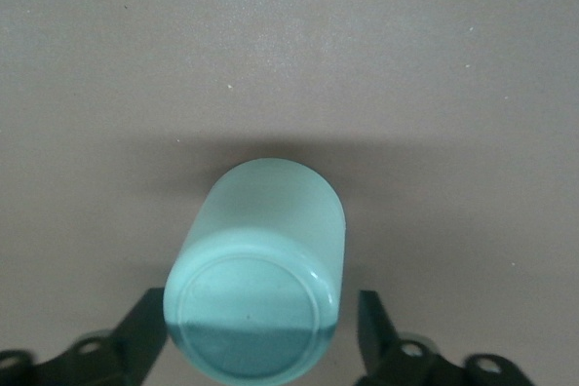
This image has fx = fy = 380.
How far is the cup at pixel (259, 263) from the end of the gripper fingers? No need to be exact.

2 inches

